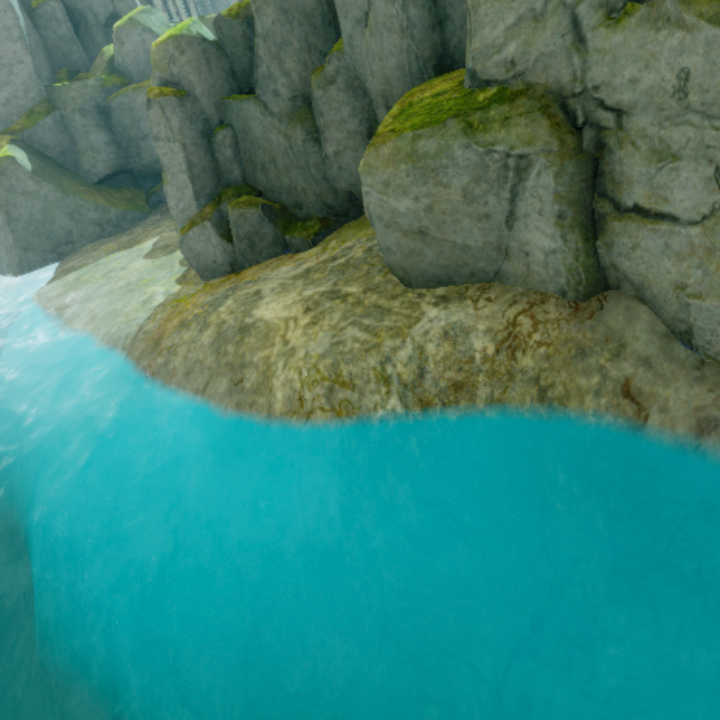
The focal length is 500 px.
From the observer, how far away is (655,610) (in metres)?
5.85

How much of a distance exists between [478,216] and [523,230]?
2.27ft

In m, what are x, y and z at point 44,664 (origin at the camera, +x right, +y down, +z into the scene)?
(-6.88, 6.65, 11.32)

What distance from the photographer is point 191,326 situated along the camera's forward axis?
1140cm

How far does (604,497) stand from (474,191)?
4.57 meters

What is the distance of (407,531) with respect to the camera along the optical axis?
760 centimetres

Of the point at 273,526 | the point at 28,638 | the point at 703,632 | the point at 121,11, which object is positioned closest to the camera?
the point at 703,632

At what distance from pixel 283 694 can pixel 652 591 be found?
5472 mm

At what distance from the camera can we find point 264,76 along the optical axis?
11570mm

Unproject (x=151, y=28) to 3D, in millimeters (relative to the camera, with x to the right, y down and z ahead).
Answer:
(-10289, -16434, 24659)

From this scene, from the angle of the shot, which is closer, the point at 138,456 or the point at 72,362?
the point at 138,456

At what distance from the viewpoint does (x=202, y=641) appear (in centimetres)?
822

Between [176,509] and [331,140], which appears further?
[331,140]

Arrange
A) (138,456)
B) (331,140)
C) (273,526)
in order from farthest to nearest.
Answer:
(331,140) → (138,456) → (273,526)

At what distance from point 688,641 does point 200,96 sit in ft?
46.7

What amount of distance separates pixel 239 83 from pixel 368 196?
7.67m

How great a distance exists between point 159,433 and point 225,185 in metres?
7.09

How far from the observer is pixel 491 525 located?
23.2 feet

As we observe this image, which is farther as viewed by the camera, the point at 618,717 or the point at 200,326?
the point at 200,326

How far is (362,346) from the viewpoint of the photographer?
26.7 ft

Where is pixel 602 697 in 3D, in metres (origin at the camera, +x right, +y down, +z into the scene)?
(2.94, 4.07, 5.97)

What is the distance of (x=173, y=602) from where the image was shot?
862 centimetres

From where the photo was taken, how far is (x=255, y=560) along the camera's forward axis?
827 cm
